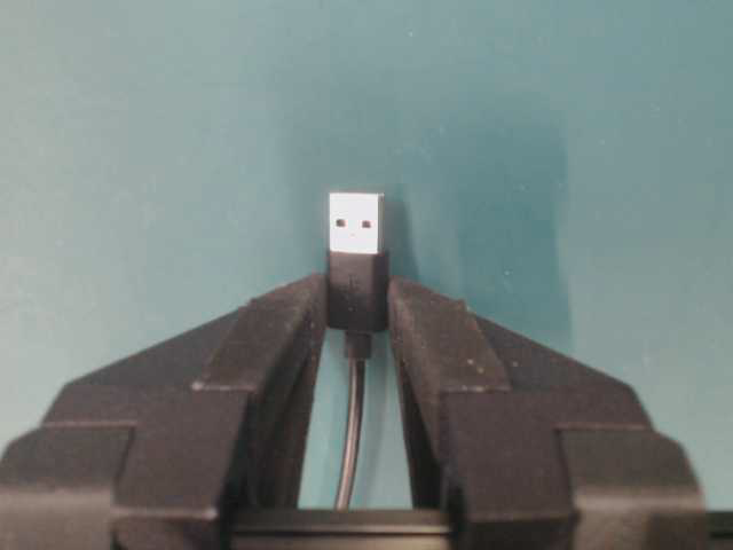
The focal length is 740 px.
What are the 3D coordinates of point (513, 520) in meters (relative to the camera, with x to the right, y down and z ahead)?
(0.014, 0.021, 0.067)

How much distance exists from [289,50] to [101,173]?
0.173 feet

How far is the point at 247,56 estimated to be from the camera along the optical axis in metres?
0.162

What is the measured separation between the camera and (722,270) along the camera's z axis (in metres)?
0.154

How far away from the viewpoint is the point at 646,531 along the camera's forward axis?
6.9 centimetres

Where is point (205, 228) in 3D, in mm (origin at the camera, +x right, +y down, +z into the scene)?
(-36, -13, 171)

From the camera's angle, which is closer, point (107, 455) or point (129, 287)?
point (107, 455)

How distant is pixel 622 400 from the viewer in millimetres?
84

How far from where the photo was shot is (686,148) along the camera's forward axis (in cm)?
15.1

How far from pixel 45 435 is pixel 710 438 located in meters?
0.140

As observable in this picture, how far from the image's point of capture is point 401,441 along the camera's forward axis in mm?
175

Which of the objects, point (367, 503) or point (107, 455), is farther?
point (367, 503)

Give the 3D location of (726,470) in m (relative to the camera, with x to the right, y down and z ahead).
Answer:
(0.080, 0.041, 0.163)

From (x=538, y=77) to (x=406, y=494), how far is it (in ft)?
0.326

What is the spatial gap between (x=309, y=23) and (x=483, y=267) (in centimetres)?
6.4

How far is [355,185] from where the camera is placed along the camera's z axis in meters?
0.163

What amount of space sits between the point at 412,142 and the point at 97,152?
2.87 inches

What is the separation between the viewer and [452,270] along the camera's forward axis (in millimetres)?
164

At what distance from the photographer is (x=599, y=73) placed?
151 mm

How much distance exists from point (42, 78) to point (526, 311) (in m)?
0.122
